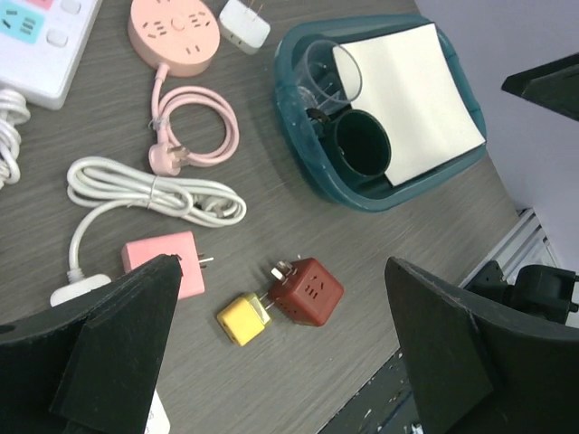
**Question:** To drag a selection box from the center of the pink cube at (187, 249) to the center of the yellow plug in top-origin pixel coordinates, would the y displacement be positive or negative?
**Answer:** Positive

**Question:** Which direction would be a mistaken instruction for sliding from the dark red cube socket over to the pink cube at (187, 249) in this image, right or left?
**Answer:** Right

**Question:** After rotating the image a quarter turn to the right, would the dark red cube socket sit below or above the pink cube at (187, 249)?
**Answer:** Below

